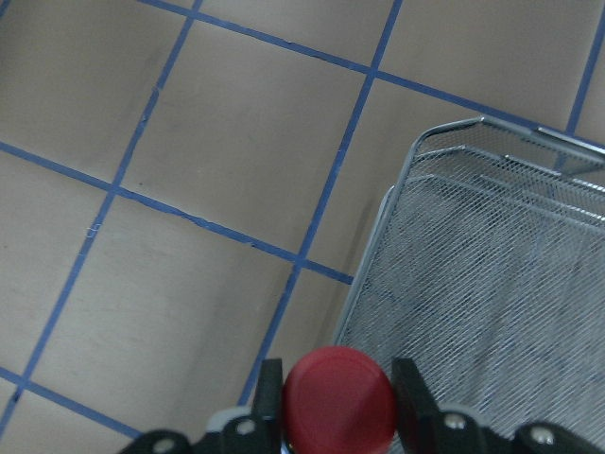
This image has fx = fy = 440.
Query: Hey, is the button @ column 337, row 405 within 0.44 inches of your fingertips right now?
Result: No
